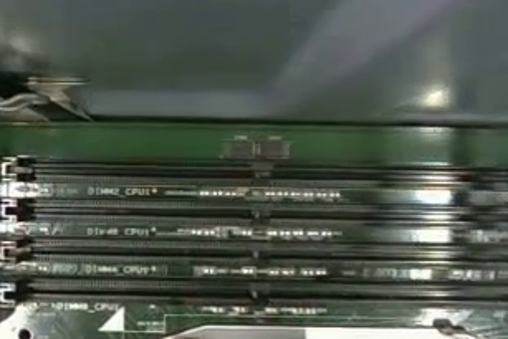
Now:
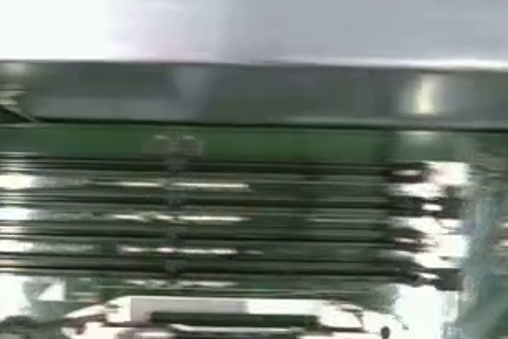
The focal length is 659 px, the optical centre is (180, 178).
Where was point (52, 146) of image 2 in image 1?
[113, 149]
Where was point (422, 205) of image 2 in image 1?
out of view
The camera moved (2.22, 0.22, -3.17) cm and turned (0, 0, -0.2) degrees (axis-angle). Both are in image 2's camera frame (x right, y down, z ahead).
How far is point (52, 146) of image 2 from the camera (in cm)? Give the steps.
Match in image 1: (113, 149)
Lens distortion: small
Corrected for the turn = (113, 149) rotated by (0, 0, 0.2) degrees = (113, 149)
Shift in x = 113 - 52 = 61 px
Pixels from centre = 113 - 180 = -67 px
Depth = (focal length * move right - pixels from centre * move ahead) / shift = (659 * 2.22 - (-67) * (-3.17)) / 61 = (1462.98 - 212.39) / 61 = 1250.59 / 61 = 20.5 cm
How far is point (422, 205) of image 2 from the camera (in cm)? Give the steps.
Match in image 1: out of view, so can't triangulate
Depth: about 19.7 cm
